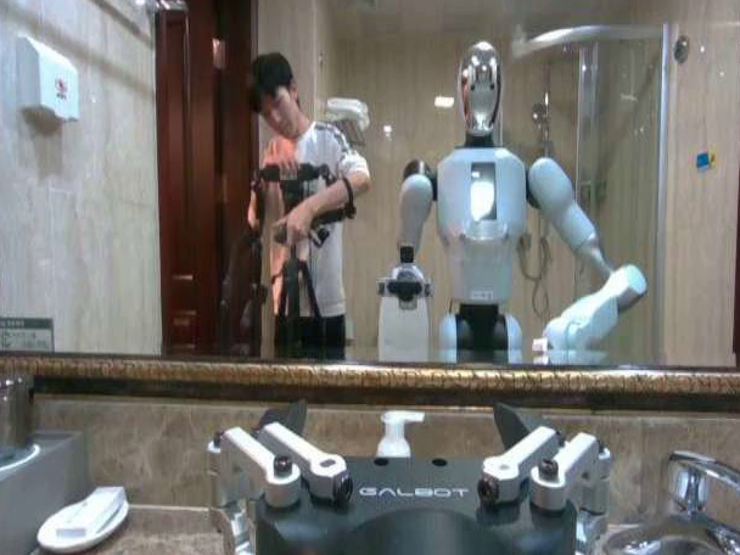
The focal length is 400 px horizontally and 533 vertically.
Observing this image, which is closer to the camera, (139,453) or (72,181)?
(139,453)

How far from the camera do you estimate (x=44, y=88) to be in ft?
2.548

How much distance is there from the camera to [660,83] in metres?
2.008

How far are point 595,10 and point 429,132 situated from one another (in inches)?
42.32

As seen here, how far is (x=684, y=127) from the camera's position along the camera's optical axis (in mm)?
1871

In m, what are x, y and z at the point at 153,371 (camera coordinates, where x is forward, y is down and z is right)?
(0.583, 0.104, -0.317)

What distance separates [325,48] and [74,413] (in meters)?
1.827

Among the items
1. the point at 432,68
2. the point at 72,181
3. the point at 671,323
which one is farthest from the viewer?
the point at 432,68

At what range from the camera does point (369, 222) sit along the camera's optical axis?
7.421 feet

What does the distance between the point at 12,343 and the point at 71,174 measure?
15.36 inches

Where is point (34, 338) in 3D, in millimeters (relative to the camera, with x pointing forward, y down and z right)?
(605, 70, -507)

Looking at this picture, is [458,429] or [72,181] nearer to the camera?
[458,429]

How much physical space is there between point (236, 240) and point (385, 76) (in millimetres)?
1231

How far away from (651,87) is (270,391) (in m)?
2.379

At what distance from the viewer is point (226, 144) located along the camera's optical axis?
183.2 cm

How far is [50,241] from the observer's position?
2.749 feet

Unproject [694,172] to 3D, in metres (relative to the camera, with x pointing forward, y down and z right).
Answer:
(1.823, -0.374, 1.534)

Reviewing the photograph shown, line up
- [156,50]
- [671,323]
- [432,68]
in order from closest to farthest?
1. [156,50]
2. [671,323]
3. [432,68]

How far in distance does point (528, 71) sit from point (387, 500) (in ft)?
7.999

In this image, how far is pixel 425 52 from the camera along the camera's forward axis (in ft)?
7.912

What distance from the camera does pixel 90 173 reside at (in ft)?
3.081

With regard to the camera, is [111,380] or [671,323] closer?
[111,380]

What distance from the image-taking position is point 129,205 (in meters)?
1.065
